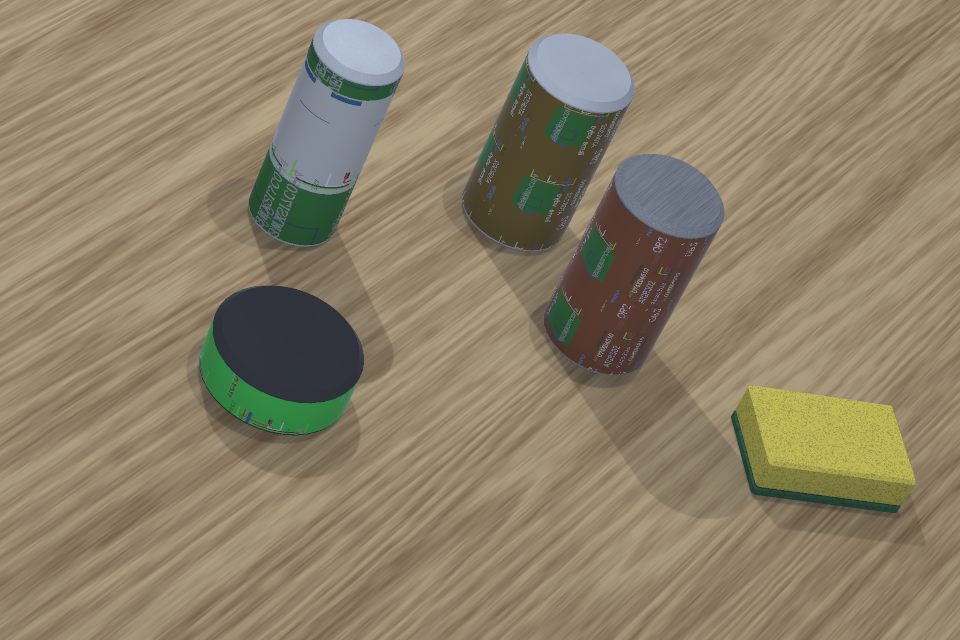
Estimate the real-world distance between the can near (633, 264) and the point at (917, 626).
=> 0.8 ft.
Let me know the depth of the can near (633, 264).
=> 5.2 ft.
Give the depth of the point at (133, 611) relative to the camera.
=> 4.6 ft.
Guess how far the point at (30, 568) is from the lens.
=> 4.6 ft.
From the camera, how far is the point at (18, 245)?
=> 5.1 ft.
